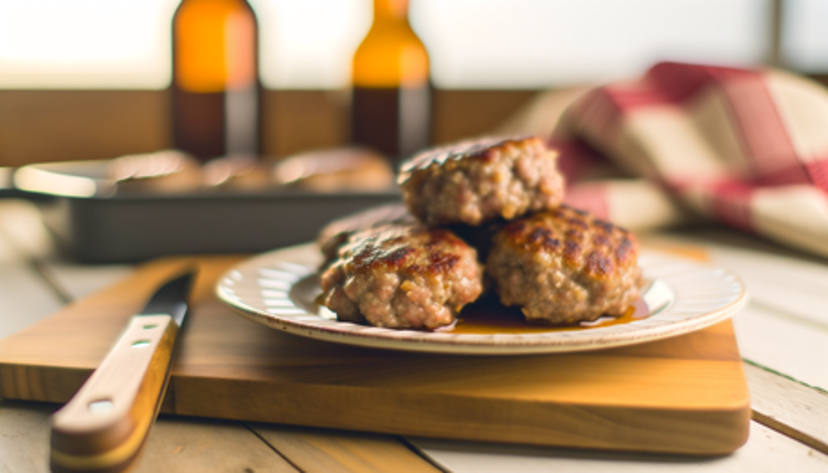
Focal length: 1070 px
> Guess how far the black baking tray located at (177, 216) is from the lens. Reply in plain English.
About 74.4 cm.
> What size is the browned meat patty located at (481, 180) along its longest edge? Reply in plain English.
Around 7.7 cm long.
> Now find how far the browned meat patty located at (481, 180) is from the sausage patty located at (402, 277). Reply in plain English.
Best guess: 7.1 cm.
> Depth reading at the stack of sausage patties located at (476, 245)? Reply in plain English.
The depth is 54.0 cm.
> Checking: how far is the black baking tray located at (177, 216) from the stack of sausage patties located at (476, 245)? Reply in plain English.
Somewhere around 28.5 cm.
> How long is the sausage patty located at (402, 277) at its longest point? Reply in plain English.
That's around 7.1 cm.
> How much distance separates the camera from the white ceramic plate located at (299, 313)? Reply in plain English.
47.8 cm from the camera.
